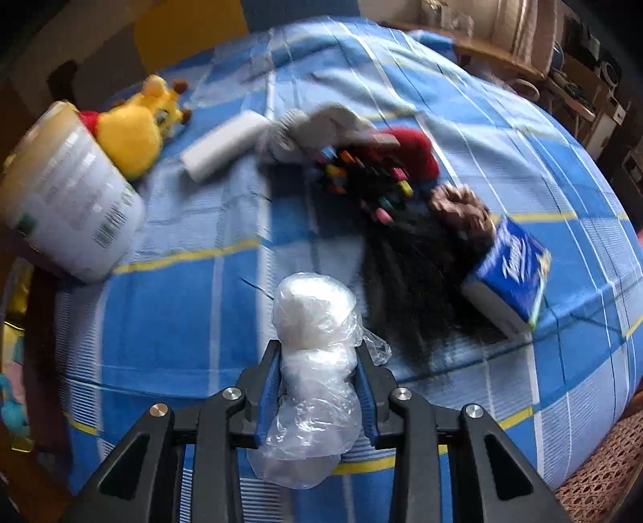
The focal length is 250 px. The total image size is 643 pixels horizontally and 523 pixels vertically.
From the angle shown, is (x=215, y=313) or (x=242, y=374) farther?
(x=215, y=313)

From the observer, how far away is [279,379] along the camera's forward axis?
3.99 inches

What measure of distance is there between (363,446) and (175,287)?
17.3cm

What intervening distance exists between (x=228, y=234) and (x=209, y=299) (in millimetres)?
55

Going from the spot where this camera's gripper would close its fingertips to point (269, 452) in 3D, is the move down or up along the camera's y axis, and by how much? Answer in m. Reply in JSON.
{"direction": "down", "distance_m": 0.032}

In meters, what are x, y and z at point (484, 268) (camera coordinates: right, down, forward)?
(0.099, -0.007, 0.121)

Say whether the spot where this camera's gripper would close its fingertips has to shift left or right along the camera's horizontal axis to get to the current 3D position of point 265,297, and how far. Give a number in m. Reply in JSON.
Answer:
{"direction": "left", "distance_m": 0.034}

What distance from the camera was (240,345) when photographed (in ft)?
0.487

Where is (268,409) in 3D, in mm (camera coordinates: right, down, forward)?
(-17, 47, 81)

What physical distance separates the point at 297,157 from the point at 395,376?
182 millimetres

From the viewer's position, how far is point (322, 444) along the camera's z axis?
8.5 centimetres

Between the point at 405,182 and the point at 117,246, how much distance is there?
262 mm

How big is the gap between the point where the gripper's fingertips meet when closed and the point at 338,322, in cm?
3.5

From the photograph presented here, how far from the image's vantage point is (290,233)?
179mm

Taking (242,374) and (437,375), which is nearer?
(242,374)

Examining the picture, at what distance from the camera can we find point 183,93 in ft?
0.720

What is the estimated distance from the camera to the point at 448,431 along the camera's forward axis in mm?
62

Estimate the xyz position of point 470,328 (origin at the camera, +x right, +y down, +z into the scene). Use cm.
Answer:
(9.9, 3.0, 13.3)

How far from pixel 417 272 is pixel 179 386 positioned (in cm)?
17.3

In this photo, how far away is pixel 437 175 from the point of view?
0.179m

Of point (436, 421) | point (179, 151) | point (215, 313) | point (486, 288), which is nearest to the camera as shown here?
point (436, 421)

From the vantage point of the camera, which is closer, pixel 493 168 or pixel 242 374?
pixel 242 374

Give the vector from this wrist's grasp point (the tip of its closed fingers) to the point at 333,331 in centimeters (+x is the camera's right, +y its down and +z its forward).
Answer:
(0.6, -1.6, -2.9)

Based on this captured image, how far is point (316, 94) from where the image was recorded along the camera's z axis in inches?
10.48

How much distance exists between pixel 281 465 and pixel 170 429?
50 millimetres

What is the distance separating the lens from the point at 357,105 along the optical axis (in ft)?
0.801

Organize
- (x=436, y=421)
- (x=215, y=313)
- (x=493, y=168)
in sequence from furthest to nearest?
(x=493, y=168) → (x=215, y=313) → (x=436, y=421)
